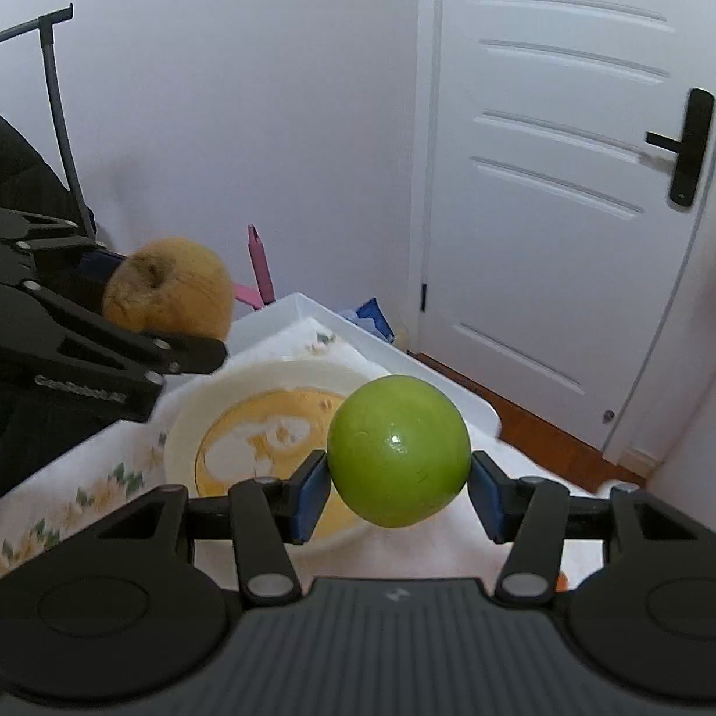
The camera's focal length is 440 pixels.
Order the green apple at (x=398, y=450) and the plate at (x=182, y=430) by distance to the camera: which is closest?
The green apple, I think.
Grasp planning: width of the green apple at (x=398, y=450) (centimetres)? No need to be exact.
Somewhere near 4 cm.
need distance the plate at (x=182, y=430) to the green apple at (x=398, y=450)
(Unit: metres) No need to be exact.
0.28 m
